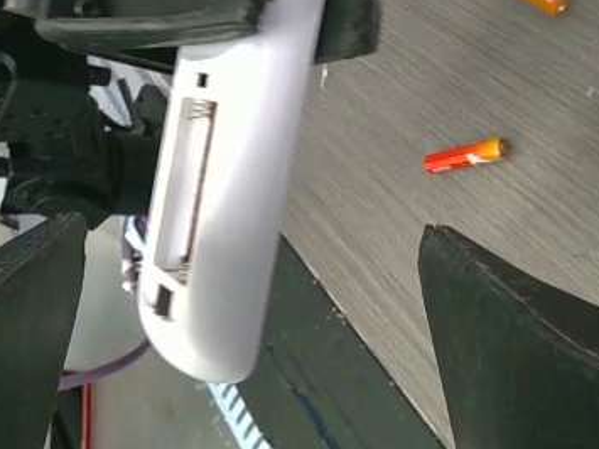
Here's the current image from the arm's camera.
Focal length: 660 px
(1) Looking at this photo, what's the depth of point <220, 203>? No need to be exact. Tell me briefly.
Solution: Point <220, 203> sits about 149 mm away.
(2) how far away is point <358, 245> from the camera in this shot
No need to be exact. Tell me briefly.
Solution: Roughly 383 mm from the viewpoint.
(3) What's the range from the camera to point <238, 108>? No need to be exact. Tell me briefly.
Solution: I'd estimate 146 mm.
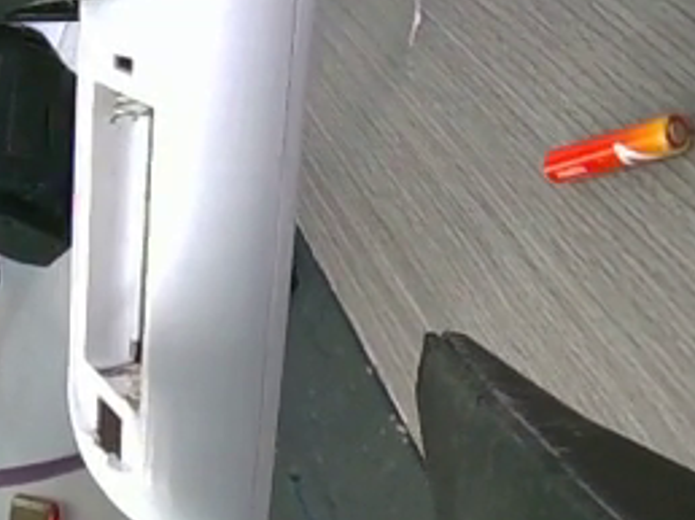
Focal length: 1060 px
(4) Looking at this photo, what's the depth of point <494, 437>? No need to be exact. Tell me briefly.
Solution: Point <494, 437> sits about 109 mm away.
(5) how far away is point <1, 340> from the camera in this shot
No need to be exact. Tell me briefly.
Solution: Roughly 762 mm from the viewpoint.
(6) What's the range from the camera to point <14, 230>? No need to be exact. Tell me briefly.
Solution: I'd estimate 420 mm.
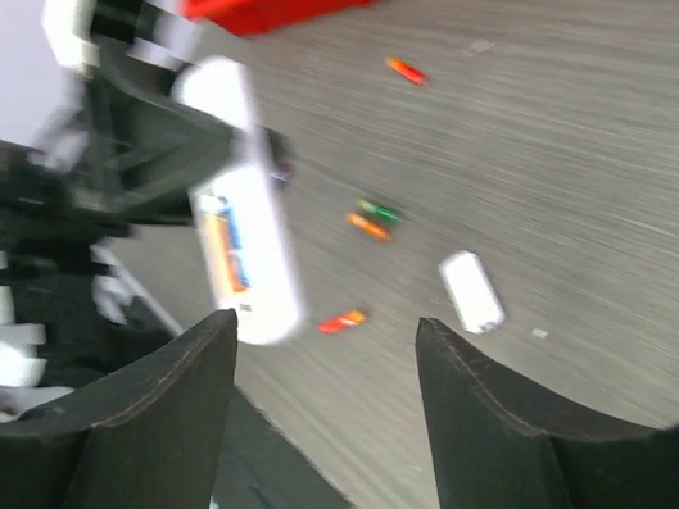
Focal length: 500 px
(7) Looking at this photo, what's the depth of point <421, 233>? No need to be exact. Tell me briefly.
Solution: Point <421, 233> sits about 405 mm away.
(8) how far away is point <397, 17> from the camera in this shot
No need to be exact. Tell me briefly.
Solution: Roughly 469 mm from the viewpoint.
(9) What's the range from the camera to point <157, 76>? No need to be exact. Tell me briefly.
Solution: I'd estimate 300 mm.
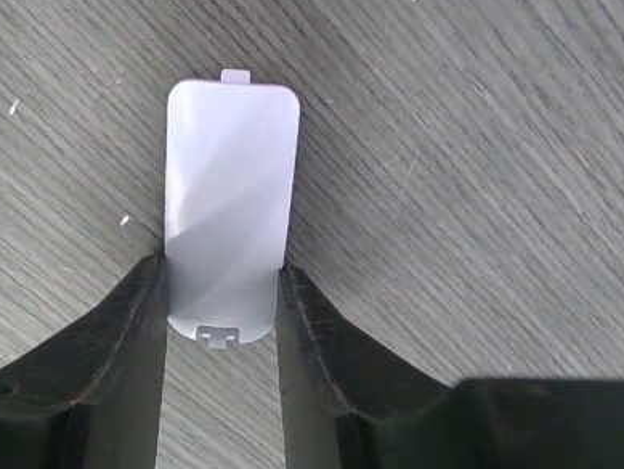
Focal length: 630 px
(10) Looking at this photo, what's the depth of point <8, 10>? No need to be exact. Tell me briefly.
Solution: Point <8, 10> sits about 115 mm away.
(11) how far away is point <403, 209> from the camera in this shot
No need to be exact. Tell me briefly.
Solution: Roughly 144 mm from the viewpoint.
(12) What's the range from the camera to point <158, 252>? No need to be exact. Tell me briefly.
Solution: I'd estimate 145 mm.
